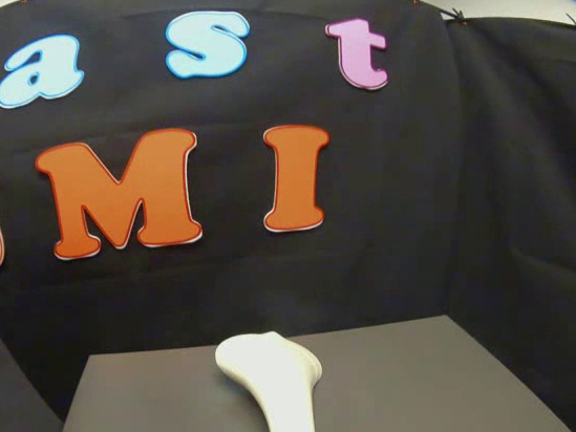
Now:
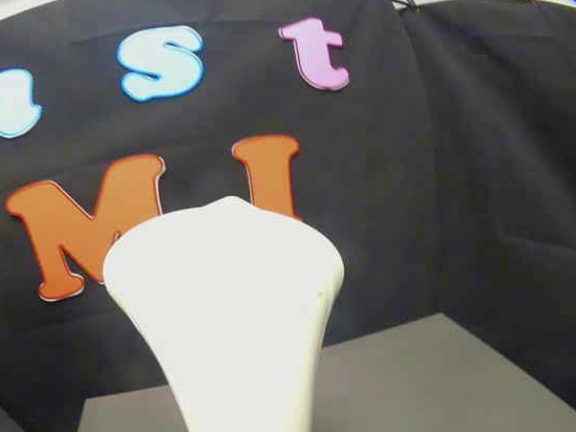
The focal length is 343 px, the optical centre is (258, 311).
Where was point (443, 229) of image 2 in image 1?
[458, 237]
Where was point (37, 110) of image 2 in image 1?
[79, 75]
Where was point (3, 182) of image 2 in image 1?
[36, 140]
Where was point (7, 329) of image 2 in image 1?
[16, 284]
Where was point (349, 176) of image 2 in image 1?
[374, 174]
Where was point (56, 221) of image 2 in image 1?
[82, 183]
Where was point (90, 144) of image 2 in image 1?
[127, 113]
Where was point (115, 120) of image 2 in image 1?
[155, 93]
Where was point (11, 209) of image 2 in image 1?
[39, 166]
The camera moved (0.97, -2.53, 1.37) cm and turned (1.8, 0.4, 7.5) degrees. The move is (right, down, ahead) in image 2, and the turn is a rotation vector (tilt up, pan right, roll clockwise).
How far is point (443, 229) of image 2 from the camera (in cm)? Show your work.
In image 1: (458, 237)
Lens distortion: too large to triangulate
Estimated depth ≈ 105.6 cm
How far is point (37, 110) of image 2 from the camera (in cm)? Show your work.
In image 1: (79, 75)
Lens distortion: too large to triangulate
Estimated depth ≈ 53.1 cm
